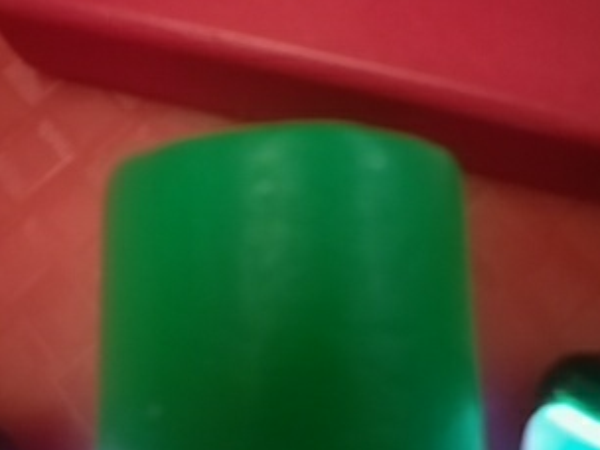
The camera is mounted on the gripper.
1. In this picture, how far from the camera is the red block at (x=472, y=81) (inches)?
2 inches.
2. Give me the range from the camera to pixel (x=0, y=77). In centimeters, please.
8 centimeters.
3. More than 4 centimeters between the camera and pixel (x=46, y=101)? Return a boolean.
True
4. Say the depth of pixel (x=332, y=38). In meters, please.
0.06 meters.
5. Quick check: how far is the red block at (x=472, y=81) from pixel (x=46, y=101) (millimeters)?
49 millimeters.
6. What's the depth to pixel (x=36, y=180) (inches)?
3 inches.
